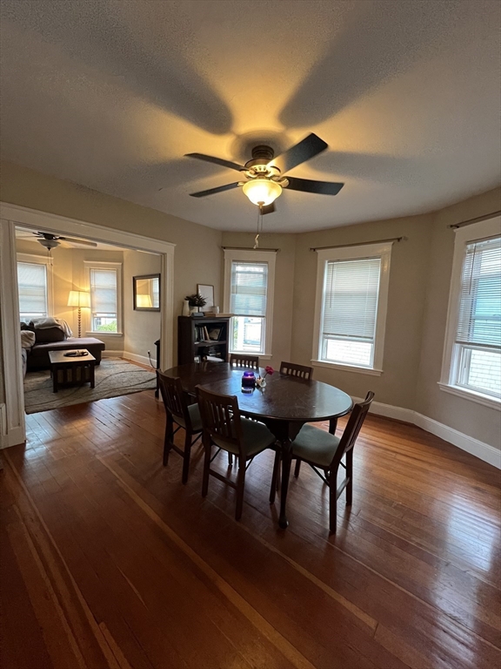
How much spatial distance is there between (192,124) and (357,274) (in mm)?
3017

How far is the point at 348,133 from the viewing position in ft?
6.34

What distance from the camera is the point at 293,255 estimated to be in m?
4.62

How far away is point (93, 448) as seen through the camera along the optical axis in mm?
2760

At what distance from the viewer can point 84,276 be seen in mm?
6852

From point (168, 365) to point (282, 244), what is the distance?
2.66 m

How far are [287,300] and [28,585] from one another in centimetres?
414

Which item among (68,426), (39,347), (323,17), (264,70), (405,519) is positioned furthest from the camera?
(39,347)

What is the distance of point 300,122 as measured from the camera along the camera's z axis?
1.81 metres

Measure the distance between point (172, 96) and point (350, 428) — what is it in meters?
2.29

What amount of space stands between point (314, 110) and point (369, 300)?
2.80m

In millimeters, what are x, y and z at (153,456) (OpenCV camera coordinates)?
(-939, 1174, 2672)

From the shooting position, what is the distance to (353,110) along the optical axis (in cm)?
171

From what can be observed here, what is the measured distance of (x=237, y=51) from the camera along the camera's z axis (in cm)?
135

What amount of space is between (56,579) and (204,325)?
10.5ft

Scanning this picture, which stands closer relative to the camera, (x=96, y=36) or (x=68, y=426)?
(x=96, y=36)

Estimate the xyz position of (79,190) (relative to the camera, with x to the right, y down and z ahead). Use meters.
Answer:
(-1.86, -1.56, 3.00)

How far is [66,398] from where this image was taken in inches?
162

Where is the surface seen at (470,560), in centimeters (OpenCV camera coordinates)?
(134, 137, 168)

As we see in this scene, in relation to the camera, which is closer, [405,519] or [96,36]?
[96,36]

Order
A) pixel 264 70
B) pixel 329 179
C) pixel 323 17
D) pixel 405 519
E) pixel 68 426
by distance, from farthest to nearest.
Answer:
pixel 68 426
pixel 329 179
pixel 405 519
pixel 264 70
pixel 323 17

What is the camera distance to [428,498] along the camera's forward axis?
7.24 ft

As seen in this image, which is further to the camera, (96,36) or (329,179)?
(329,179)
